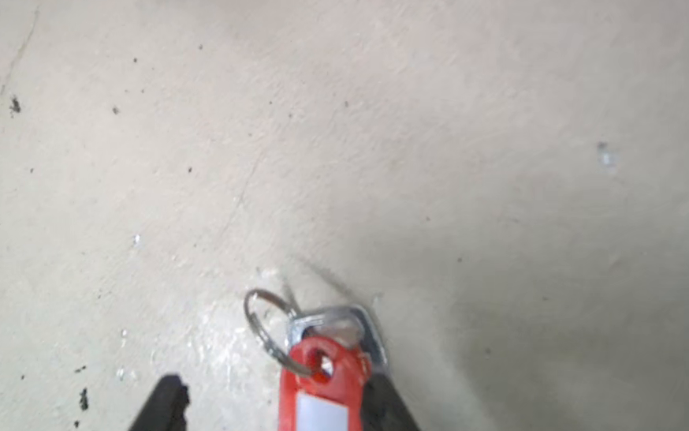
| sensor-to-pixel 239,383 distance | 148 mm |
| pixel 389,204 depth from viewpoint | 135 mm |
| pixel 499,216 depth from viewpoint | 126 mm |
